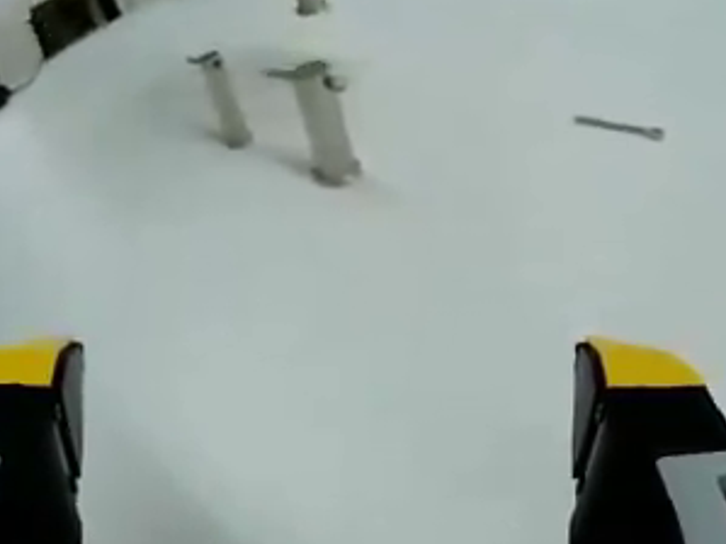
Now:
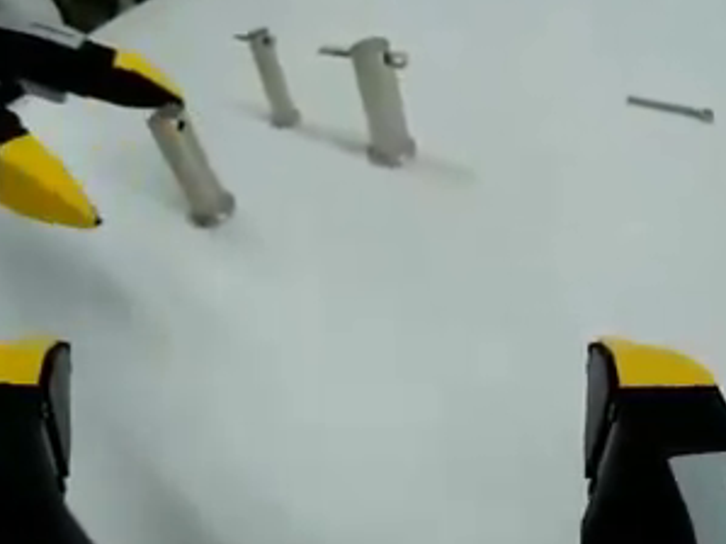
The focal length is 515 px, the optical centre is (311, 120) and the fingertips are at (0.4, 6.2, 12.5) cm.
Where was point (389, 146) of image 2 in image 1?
[334, 168]
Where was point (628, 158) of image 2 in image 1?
[575, 178]
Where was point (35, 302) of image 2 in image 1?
out of view
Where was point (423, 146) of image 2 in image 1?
[369, 168]
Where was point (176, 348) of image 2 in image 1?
[126, 360]
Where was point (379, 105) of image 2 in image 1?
[321, 127]
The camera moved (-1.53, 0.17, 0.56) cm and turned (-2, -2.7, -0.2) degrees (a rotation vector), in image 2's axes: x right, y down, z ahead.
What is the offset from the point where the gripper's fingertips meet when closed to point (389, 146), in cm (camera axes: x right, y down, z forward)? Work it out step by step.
Match in image 1: (334, 168)
Lens distortion: small
Corrected for the turn = (334, 168) rotated by (2, 2.7, 0.2) degrees = (358, 150)
Parallax in x = 358 − 389 = -31 px
Pixels from centre = 358 − 311 = 47 px
Depth = (focal length × move right − pixels from centre × move ahead) ÷ parallax = (515 × (-1.53) − 47 × 0.56) ÷ (-31) = (-787.95 − 26.32) ÷ (-31) = -814.27 ÷ (-31) = 26.3 cm
Right of the camera = (x − centre x) × depth ÷ focal length = (389 − 311) × 26.3 ÷ 515 = 4.0 cm
Down from the camera = (y − centre y) × depth ÷ focal length = (146 − 120) × 26.3 ÷ 515 = 1.3 cm
From the fingertips = (right, down, depth) − fingertips = (4.0, 1.3, 26.3) − (0.4, 6.2, 12.5) = (3.6, -4.9, 13.8) cm
Between the fingers? no
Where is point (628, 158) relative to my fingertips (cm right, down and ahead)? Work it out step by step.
Match in image 1: (575, 178)
Lens distortion: too large to triangulate
Estimated depth ≈ 21.8 cm
Right of the camera ≈ 15.5 cm
Down from the camera ≈ 1.8 cm
From the fingertips = (right, down, depth) − fingertips = (15.5, 1.8, 21.8) − (0.4, 6.2, 12.5) = (15.1, -4.4, 9.3) cm
Between the fingers? no
